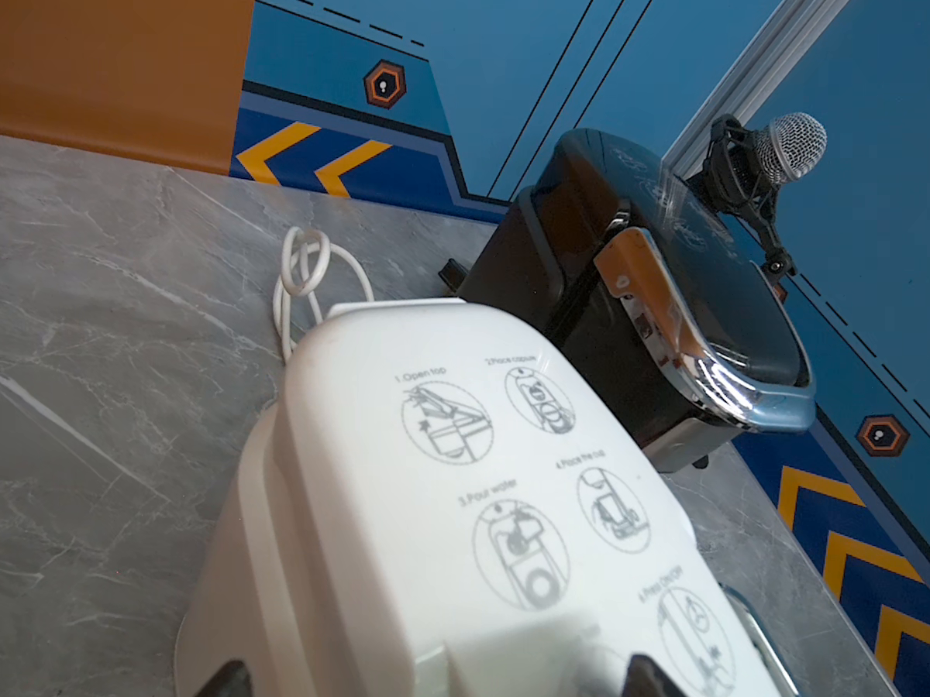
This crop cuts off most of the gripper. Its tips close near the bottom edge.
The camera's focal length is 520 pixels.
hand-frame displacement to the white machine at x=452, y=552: 0.00 m right, then 0.01 m up, then 0.02 m forward.
